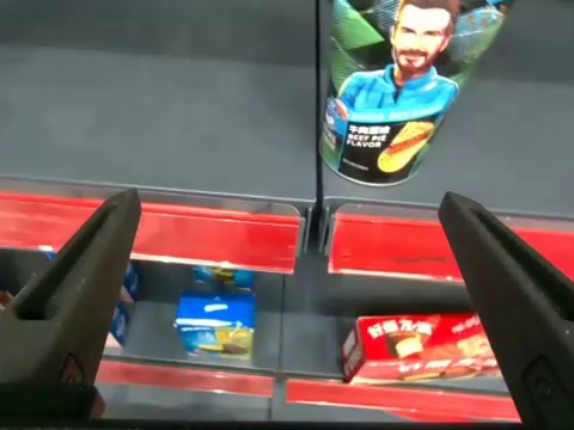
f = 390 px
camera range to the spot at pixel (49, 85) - 0.29 meters
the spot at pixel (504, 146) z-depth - 0.27 meters
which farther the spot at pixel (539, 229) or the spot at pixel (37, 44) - the spot at pixel (37, 44)
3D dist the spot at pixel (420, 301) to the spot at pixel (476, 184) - 0.40 meters
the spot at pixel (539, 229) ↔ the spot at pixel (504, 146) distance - 0.06 meters
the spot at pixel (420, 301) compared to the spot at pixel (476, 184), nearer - the spot at pixel (476, 184)
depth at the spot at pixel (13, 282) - 0.55 meters
